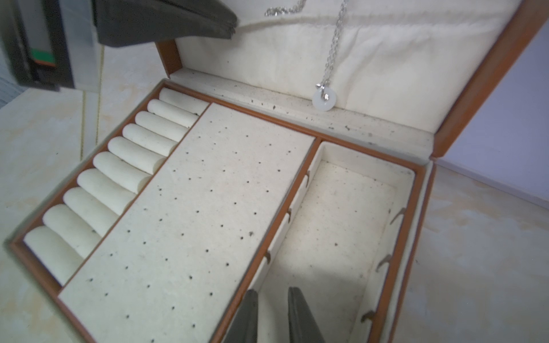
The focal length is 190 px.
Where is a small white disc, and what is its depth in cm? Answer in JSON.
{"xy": [323, 105], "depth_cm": 13.6}
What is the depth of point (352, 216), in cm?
12.3
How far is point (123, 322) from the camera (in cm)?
9.8
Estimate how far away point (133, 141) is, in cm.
15.5
